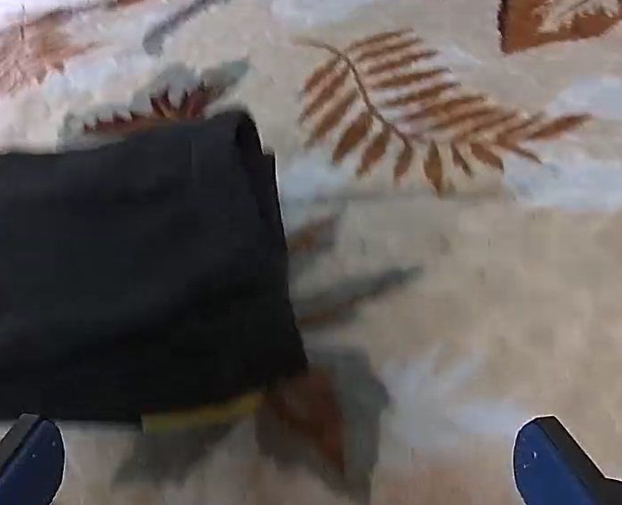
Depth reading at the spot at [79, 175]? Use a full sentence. The camera sees the spot at [79, 175] at a depth of 24.9 cm.
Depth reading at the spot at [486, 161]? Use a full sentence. The camera sees the spot at [486, 161] at a depth of 27.1 cm.
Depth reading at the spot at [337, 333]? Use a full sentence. The camera sees the spot at [337, 333] at a depth of 23.5 cm.
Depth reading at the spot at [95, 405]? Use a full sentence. The camera sees the spot at [95, 405] at a depth of 21.6 cm.
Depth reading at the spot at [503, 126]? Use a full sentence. The camera sees the spot at [503, 126] at a depth of 28.4 cm.
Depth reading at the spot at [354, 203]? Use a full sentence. The camera sees the spot at [354, 203] at a depth of 27.5 cm.
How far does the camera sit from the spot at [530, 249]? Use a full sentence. Relative to the camera, the spot at [530, 249] sits at a depth of 23.6 cm.
